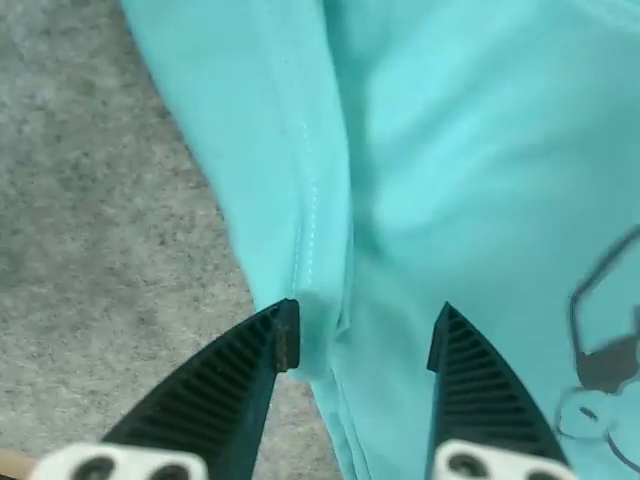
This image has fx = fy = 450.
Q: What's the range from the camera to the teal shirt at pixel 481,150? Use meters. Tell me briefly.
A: Looks like 0.126 m.
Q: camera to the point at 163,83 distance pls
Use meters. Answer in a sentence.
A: That's 0.126 m.
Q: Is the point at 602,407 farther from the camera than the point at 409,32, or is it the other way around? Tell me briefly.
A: the point at 602,407
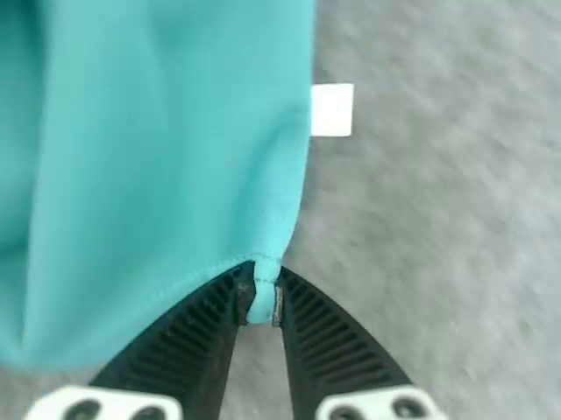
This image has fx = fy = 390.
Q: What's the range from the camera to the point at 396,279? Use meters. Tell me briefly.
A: Looks like 0.143 m.
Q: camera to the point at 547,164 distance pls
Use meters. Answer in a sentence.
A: That's 0.141 m.
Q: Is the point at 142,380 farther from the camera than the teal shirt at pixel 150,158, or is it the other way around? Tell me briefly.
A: the teal shirt at pixel 150,158
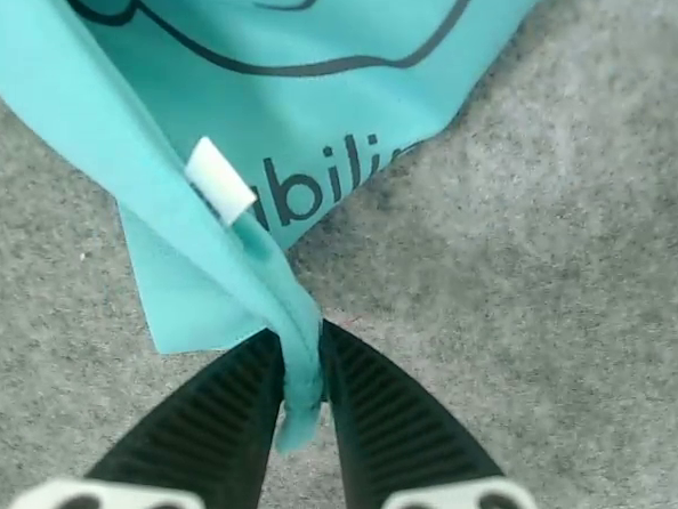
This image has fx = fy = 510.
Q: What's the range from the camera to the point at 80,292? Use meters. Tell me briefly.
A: Looks like 0.178 m.
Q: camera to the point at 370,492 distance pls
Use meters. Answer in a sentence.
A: That's 0.081 m.
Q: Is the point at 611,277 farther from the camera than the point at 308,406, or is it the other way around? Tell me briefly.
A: the point at 611,277
